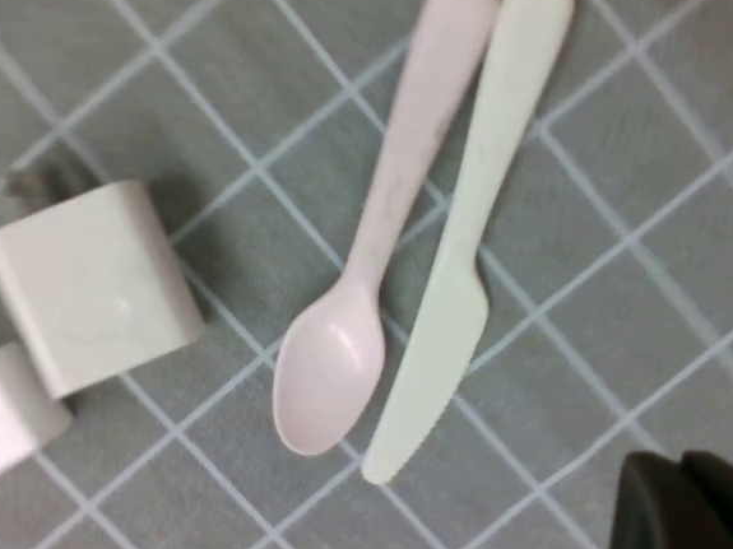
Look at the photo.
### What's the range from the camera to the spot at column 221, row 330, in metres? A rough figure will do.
0.26

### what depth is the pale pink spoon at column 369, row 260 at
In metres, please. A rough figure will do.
0.25

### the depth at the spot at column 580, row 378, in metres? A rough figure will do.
0.27

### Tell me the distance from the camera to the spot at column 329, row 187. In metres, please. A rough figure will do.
0.25

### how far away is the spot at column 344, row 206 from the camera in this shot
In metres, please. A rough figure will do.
0.26

